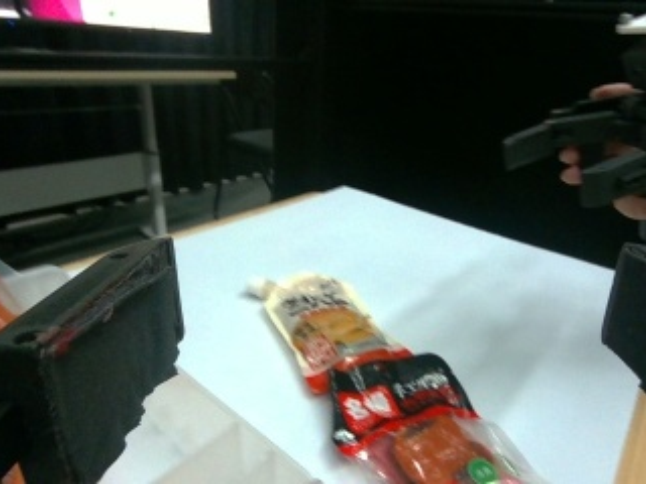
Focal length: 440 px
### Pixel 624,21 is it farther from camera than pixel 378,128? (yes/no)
No

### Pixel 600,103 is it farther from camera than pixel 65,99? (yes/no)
No

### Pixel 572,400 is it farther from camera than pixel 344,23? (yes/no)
No

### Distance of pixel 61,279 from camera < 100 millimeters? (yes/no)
No

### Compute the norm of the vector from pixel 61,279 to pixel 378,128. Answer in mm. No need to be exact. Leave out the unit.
1314

